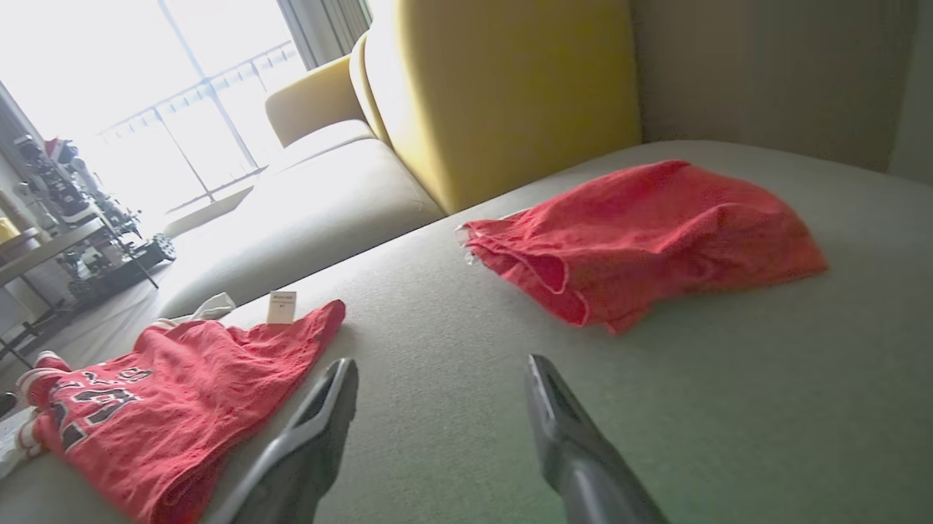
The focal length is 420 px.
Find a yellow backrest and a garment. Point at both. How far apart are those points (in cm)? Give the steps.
Yellow backrest: pixel (502, 84), depth ≈ 54.1 cm
Garment: pixel (639, 216), depth ≈ 26.0 cm
Gap across the image ≈ 23.1 cm
Depth gap = 54.1 - 26.0 = 28.1 cm
Distance = √(gap across the image² + depth gap²) = √(23.1² + 28.1²) = 36.4 cm
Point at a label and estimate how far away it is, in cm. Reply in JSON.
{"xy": [286, 306], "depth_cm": 36.9}
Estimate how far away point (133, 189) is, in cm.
300.4
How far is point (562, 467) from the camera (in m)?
0.08
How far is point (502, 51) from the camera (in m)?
0.52
